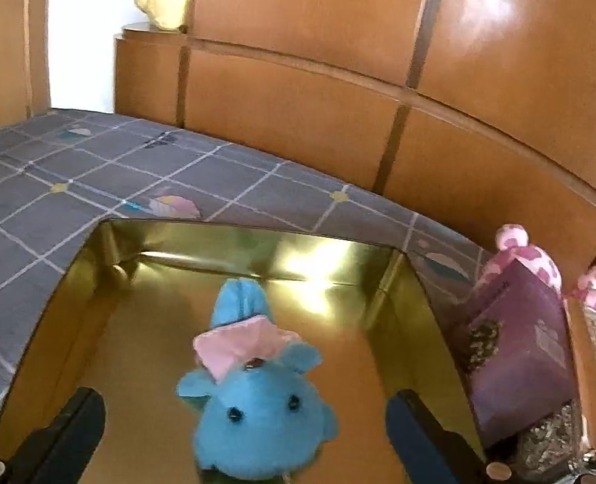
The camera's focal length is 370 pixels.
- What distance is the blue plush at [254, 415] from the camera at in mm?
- 175 mm.
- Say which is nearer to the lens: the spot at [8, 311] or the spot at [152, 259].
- The spot at [8, 311].
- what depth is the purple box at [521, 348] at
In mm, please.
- 196 mm.
